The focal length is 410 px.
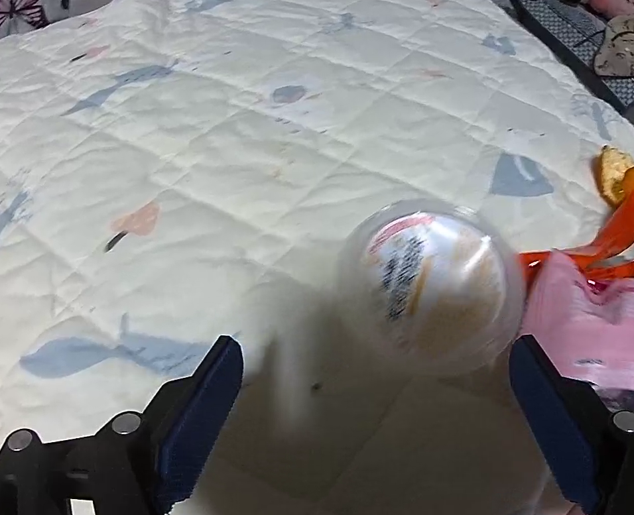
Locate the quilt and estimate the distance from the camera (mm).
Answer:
(175,154), 214 mm

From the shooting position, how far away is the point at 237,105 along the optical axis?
0.787ft

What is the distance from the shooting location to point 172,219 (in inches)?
7.45

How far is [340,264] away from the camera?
7.07 inches

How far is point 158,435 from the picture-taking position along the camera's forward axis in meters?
0.075

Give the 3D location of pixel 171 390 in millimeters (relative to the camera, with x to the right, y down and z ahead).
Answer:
(-36, 32, 92)

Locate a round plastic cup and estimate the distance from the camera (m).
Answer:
(430,289), 0.147 m

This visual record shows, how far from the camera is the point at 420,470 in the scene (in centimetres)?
13.2

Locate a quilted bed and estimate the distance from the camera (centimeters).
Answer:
[254, 154], 21.6 centimeters

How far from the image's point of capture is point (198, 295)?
16.8cm

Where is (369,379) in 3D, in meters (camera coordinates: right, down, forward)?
(0.019, 0.047, 0.152)

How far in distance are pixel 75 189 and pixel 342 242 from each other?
15.1 centimetres

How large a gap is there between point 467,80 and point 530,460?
10.42 inches

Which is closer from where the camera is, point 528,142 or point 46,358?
point 46,358

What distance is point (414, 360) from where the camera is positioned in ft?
0.503

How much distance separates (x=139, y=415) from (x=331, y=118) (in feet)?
0.663

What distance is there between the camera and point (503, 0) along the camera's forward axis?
1.008m

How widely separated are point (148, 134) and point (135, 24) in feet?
0.541

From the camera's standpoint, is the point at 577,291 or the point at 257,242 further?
the point at 257,242

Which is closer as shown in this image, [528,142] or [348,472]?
[348,472]
